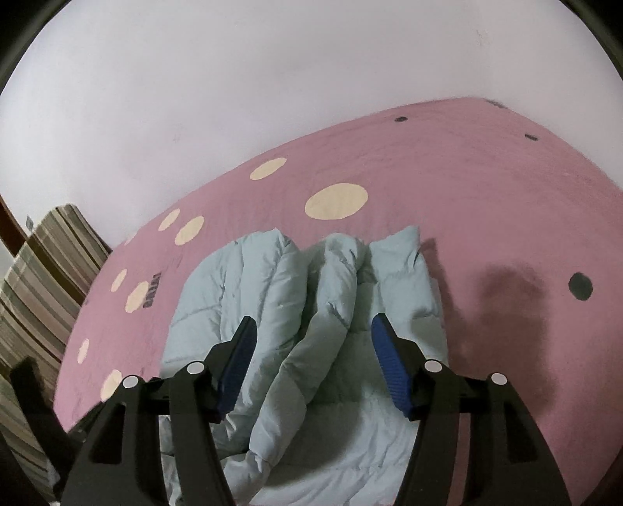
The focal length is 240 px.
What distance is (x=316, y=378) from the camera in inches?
6.16

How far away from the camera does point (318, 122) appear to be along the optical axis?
1.769ft

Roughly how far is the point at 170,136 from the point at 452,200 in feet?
2.228

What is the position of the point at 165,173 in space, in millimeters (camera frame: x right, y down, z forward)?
(-450, -271, 587)

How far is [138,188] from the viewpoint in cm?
60.3

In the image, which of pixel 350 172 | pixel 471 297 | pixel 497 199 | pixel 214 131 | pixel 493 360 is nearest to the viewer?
pixel 493 360

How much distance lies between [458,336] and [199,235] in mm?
504

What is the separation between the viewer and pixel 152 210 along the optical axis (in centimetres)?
67.7

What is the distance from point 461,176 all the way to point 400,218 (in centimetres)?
13.7

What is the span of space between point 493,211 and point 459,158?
0.145 meters

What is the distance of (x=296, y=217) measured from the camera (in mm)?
378

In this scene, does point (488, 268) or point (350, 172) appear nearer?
point (488, 268)

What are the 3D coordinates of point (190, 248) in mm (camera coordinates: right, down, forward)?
(-264, -29, 463)

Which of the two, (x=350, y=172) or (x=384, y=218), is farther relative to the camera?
(x=350, y=172)

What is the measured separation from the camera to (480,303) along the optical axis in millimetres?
186

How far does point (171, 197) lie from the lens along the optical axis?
65.4cm

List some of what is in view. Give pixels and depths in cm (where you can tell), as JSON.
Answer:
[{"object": "bed cover", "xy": [486, 194], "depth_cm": 26.0}, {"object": "striped cushion", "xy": [46, 272]}, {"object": "jacket", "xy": [264, 288]}]

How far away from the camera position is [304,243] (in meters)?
0.334
